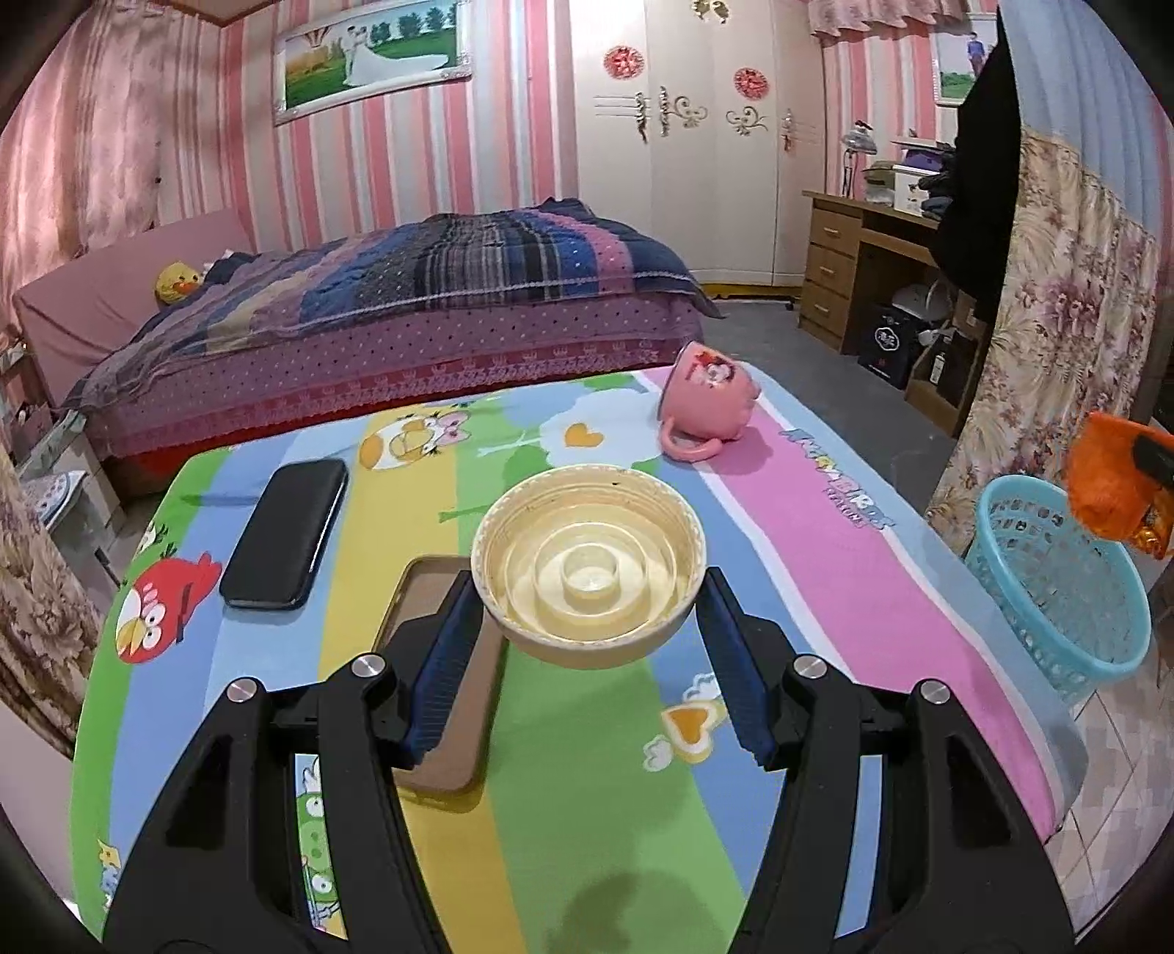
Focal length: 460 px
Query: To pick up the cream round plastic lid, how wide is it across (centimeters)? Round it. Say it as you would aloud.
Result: Six centimetres
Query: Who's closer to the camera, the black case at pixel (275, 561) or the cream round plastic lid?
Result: The cream round plastic lid
